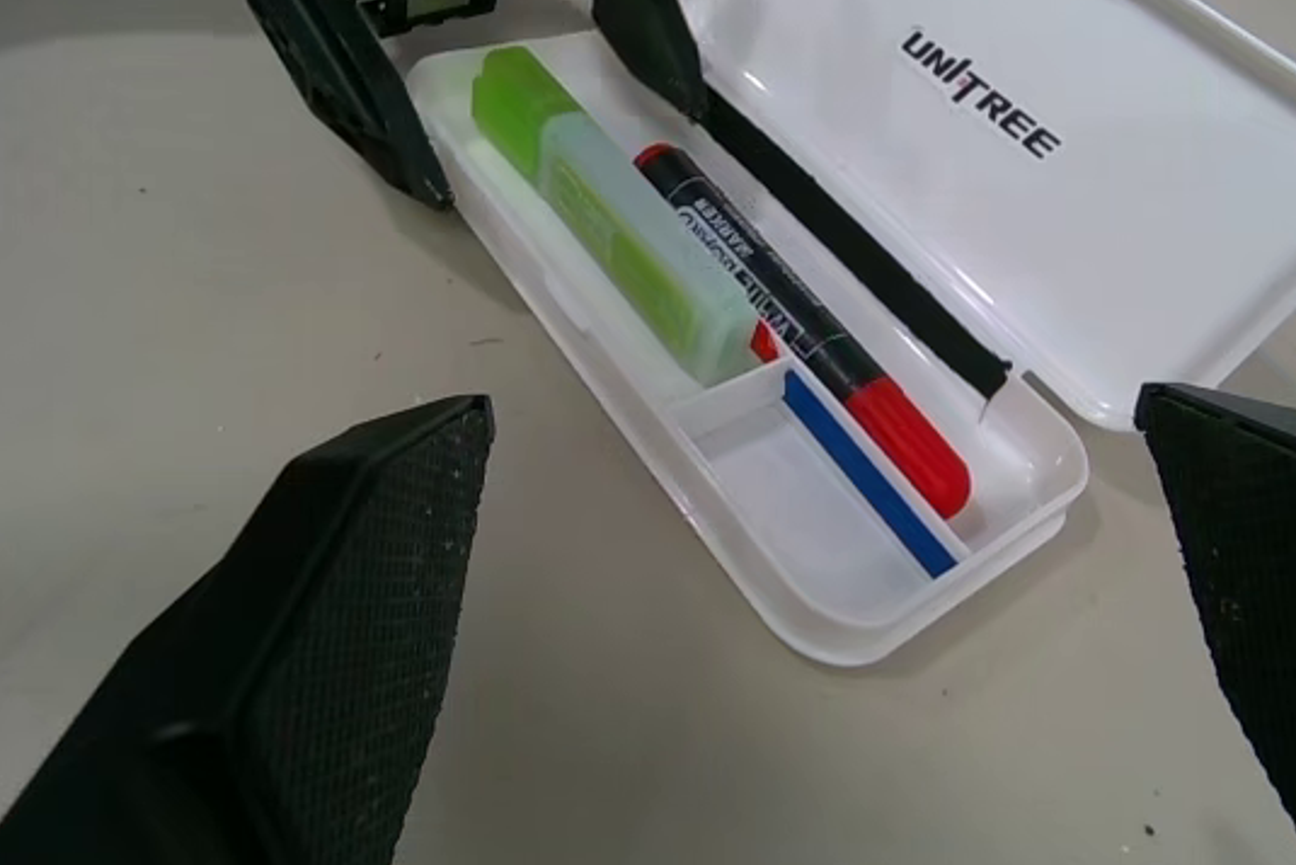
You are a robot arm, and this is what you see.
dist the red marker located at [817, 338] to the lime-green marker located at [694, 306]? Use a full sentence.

The distance of the red marker located at [817, 338] from the lime-green marker located at [694, 306] is about 3.5 centimetres.

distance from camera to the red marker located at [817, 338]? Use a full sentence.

The red marker located at [817, 338] lies at roughly 24.6 centimetres from the camera.

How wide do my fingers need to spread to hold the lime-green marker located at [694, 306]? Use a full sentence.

The lime-green marker located at [694, 306] is roughly 2.3 centimetres across.

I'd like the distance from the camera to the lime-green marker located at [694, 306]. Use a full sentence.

Looking through the camera, the lime-green marker located at [694, 306] is about 23.2 centimetres away.

